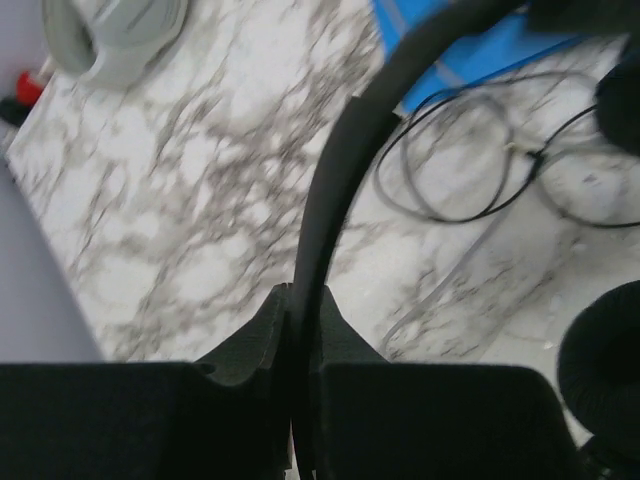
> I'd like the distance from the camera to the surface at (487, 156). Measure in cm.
28.8 centimetres.
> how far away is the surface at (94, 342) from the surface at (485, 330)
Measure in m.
0.465 metres.
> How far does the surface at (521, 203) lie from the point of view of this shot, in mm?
280 millimetres.
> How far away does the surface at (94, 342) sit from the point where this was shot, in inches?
19.5 inches.
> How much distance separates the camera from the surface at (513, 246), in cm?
28.3 centimetres.
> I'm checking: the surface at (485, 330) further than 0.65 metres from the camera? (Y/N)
N.
